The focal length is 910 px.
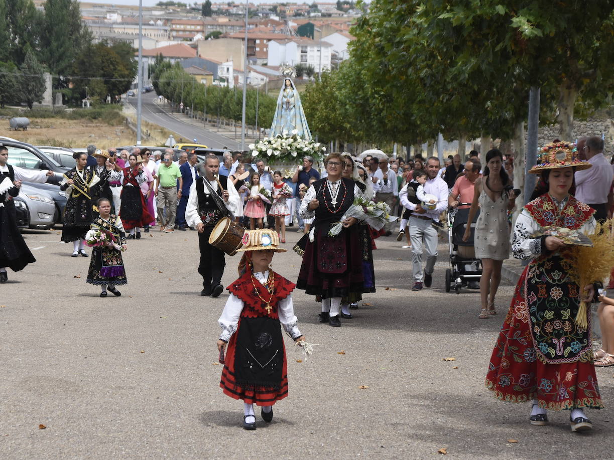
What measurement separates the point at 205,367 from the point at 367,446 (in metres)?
2.55

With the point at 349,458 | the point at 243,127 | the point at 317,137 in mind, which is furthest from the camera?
the point at 317,137

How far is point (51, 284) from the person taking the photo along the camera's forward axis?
1340cm

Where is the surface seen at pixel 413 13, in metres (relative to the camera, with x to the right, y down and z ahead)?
(1.85, -3.77, 15.87)

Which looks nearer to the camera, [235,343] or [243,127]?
[235,343]

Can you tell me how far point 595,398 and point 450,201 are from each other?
7.35m

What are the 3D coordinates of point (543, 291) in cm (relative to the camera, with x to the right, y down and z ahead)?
(165, 43, 636)

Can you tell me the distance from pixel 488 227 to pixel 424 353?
268 centimetres

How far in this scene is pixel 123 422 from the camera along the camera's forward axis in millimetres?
6217

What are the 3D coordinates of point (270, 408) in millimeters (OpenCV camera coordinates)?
(-252, 1243, 6341)

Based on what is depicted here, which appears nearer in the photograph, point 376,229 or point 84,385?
point 84,385

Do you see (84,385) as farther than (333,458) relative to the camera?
Yes

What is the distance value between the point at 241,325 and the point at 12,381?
87.6 inches

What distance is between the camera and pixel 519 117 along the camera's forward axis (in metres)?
19.5

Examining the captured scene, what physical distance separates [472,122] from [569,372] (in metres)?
15.1

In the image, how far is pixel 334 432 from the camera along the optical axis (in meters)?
6.13

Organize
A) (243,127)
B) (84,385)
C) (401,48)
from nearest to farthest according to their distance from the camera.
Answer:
(84,385)
(401,48)
(243,127)

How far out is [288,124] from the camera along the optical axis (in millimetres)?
28308

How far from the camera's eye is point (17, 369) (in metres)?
7.69

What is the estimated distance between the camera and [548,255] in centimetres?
637

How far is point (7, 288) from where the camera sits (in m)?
12.8

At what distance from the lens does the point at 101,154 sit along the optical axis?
18.0m

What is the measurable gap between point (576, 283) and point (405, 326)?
170 inches
